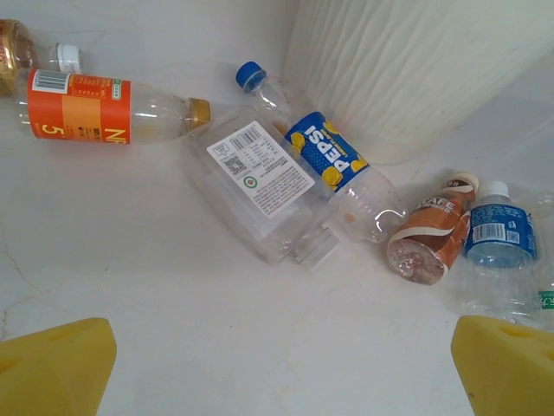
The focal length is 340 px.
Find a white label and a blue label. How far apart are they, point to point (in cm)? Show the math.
White label: pixel (264, 171), depth ≈ 30.9 cm
Blue label: pixel (314, 136), depth ≈ 33.1 cm
Difference in the image plane ≈ 6.0 cm
Depth difference = 33.1 − 30.9 = 2.2 cm
Straight-line distance = √(difference in the image plane² + depth difference²) = √(6.0² + 2.2²) = 6.4 cm
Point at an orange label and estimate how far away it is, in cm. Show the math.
Location: (78, 107)
Opposite edges: (77, 140), (81, 76)
Size in the image = √((81 − 77)² + (140 − 76)²) = 64 px
Actual size ≈ 5.6 cm
Distance from the camera = focal length × actual size / size in the image = 340 × 5.6 / 64 = 29.7 cm
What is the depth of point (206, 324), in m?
0.285
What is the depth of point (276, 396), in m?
0.275
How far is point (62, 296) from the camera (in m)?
0.268
